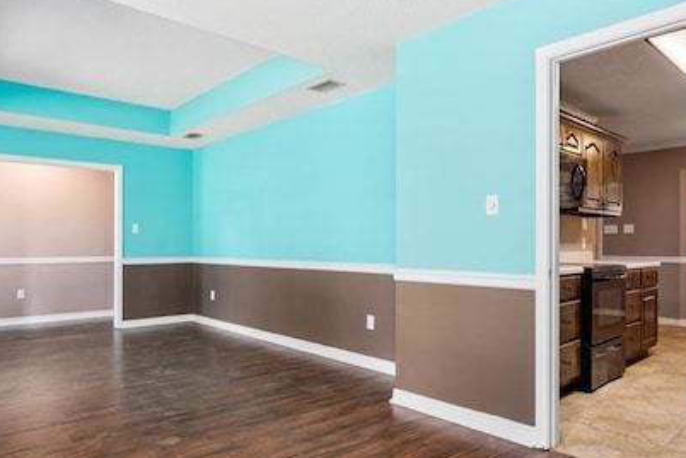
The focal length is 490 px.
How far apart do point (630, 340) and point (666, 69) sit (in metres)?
2.25

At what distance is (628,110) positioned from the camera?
5.32 m

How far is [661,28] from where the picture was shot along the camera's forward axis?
7.63ft

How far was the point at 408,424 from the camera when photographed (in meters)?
2.91

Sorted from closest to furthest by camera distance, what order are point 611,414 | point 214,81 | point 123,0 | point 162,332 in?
1. point 123,0
2. point 611,414
3. point 214,81
4. point 162,332

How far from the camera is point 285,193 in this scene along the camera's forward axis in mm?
5128

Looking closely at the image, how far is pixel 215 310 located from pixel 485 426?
13.3 feet

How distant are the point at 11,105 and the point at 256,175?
2.54 m

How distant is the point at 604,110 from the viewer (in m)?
5.32

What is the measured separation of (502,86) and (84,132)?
4.64 m

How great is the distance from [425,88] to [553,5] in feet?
2.66

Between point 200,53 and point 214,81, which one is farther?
point 214,81

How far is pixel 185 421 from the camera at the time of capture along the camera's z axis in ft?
9.34

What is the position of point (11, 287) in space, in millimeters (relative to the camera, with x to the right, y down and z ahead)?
(-4415, 784, 6063)

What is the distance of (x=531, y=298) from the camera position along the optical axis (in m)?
2.71

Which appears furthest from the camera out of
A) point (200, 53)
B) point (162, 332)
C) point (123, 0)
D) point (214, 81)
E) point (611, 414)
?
point (162, 332)

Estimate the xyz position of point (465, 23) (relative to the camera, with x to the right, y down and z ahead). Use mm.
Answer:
(700, -1205, 3002)

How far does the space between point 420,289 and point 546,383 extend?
2.96 feet

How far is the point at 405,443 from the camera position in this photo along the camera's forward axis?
2.63m

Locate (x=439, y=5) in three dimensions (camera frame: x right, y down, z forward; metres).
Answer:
(0.52, -1.24, 2.85)

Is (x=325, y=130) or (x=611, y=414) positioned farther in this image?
(x=325, y=130)

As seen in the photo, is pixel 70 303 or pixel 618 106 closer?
pixel 618 106

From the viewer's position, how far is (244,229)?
5685 millimetres
